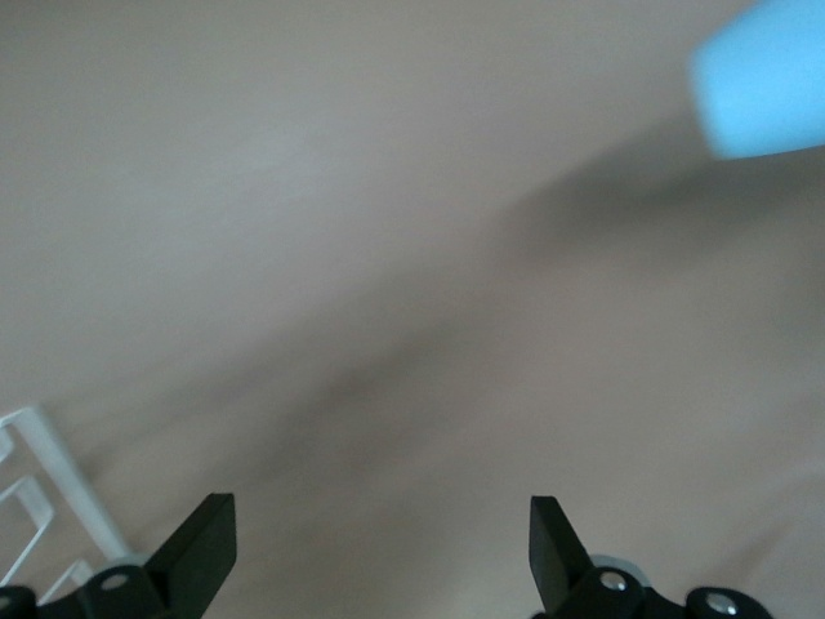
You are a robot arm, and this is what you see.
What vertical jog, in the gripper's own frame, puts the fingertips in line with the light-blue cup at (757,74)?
Up by 6.8in.
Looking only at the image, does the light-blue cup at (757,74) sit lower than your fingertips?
No.
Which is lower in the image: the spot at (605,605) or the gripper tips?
The spot at (605,605).
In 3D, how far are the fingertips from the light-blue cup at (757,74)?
10.5in.
